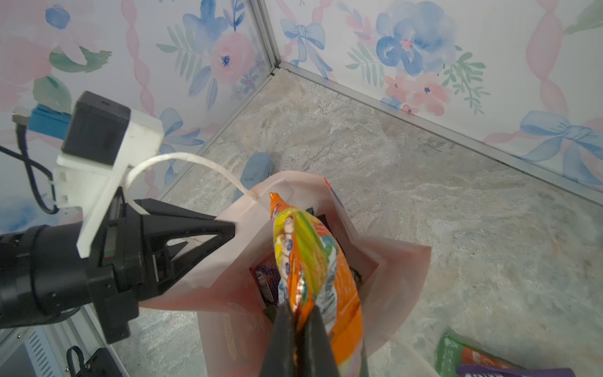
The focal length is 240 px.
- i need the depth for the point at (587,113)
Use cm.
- approx. 36.8 cm
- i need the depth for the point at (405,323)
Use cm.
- approx. 40.2 cm
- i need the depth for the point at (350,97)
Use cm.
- approx. 61.1 cm
